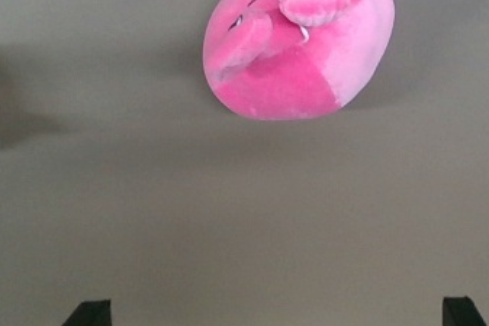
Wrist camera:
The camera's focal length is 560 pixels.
- Along the approach vector, what's the offset from the TCP to the pink toy near x=298, y=34 in metres? Return JSON.
- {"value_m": 0.283}
- Estimate the vertical offset, in the gripper's own frame, from the end-effector axis to the pink toy near x=298, y=34. (in metres) Return JSON. Use signs: + is up.
- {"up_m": 0.083}
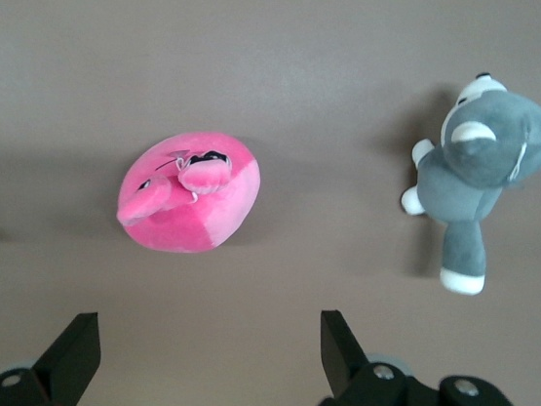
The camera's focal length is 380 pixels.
- Along the approach vector, what's the offset from the TCP to the pink toy near x=188, y=193 in metres? Return JSON.
- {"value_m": 0.240}
- Estimate the vertical offset, in the gripper's own frame, from the end-effector axis to the pink toy near x=188, y=193. (in metres) Return JSON. Positive means up.
- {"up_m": 0.019}
